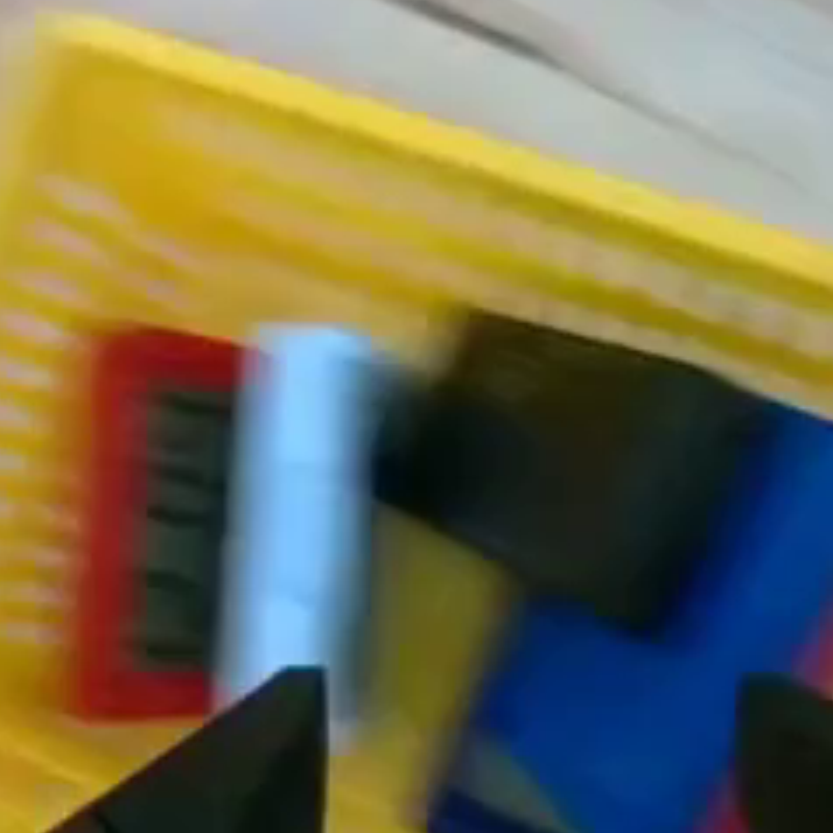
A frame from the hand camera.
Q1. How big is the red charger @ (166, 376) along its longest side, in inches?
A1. 2.3 inches

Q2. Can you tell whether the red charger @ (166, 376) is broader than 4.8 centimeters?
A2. no

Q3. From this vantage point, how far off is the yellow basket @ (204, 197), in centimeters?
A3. 18.7 centimeters

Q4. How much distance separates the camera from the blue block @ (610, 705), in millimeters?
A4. 154 millimeters

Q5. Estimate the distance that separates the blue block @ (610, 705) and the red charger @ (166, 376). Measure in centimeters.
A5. 8.2 centimeters

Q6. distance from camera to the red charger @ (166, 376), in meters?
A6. 0.173 meters

